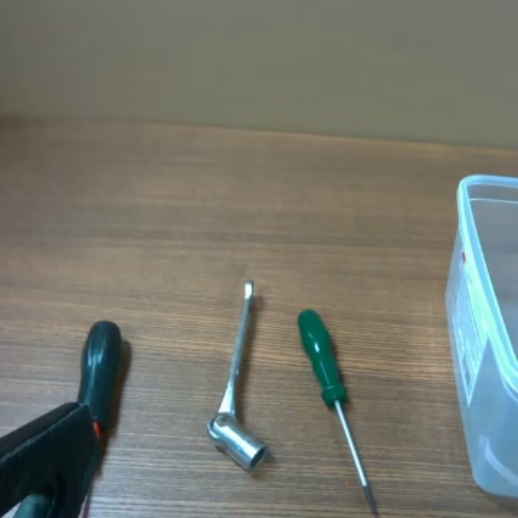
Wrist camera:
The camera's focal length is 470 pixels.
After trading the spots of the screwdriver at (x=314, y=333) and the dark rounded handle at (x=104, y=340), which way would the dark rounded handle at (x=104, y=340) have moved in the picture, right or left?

right

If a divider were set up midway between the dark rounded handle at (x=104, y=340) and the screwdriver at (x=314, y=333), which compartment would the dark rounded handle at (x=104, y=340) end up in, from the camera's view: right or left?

left

